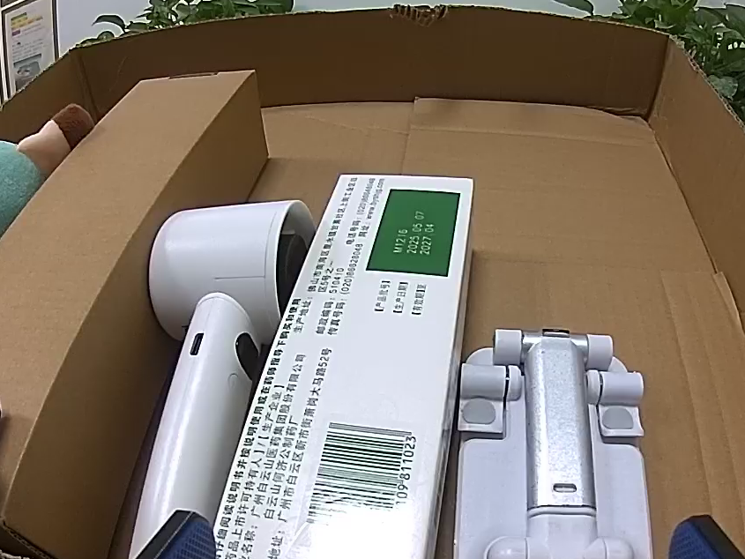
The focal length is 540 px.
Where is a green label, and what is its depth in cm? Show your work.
Pixel: (411, 234)
Endpoints: (378, 226), (453, 237)
Size in the image = √((453 - 378)² + (237 - 226)²) = 76 px
True size ≈ 3.0 cm
Depth = focal length · true size / size in the image = 540 · 3.0 / 76 = 21.3 cm
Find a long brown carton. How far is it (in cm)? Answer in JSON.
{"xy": [119, 294], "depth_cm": 16.7}
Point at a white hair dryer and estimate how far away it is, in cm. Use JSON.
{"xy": [216, 346], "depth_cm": 17.2}
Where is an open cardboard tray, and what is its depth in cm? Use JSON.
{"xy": [727, 205], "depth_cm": 23.8}
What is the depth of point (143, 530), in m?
0.14
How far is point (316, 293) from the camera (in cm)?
18.8
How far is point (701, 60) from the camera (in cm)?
73.9
